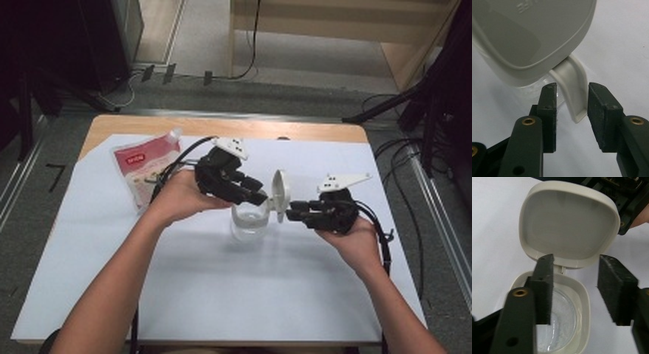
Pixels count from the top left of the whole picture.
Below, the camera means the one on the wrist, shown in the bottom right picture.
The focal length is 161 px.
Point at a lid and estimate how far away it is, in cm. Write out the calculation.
Location: (569, 225)
Endpoints: (519, 214), (616, 235)
Apparent size = √((616 − 519)² + (235 − 214)²) = 99 px
True size ≈ 7.3 cm
Depth = focal length × true size ÷ apparent size = 161 × 7.3 ÷ 99 = 11.9 cm
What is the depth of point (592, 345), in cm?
22.4
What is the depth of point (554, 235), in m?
0.135
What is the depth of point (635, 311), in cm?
7.4
